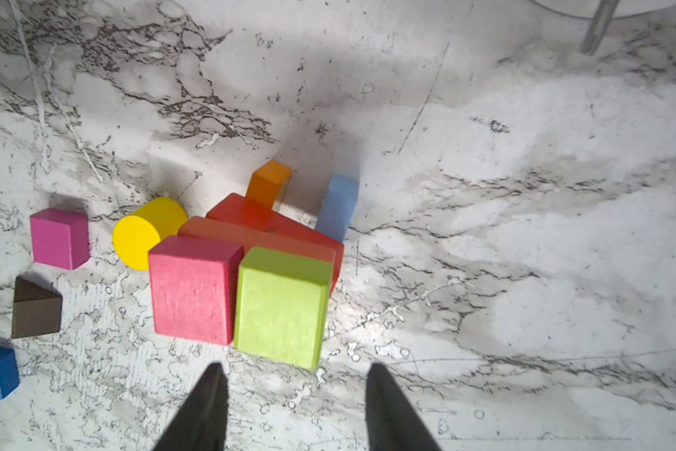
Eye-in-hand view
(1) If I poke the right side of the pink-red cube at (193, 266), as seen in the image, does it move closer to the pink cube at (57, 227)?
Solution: yes
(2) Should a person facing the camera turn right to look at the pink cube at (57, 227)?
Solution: yes
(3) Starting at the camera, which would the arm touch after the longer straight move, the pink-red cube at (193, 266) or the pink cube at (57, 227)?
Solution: the pink cube
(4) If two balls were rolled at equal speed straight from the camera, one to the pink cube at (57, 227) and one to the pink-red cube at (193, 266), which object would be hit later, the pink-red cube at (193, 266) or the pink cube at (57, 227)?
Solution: the pink cube
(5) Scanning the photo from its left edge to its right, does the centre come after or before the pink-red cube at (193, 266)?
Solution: after
